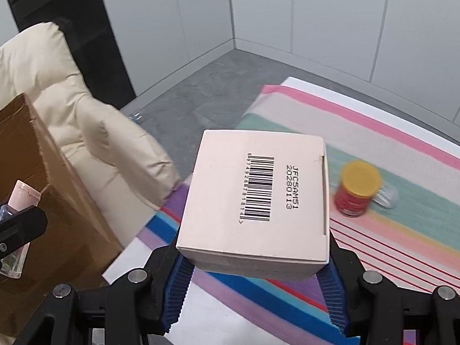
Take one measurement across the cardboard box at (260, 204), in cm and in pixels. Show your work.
Real size: about 5.1 cm
Opposite edges: (186, 200), (328, 208)
Size in pixels = sqrt((328 - 186)^2 + (208 - 200)^2) = 142 px
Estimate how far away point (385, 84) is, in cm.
112.6
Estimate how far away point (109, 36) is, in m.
0.939
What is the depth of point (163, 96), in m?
1.338
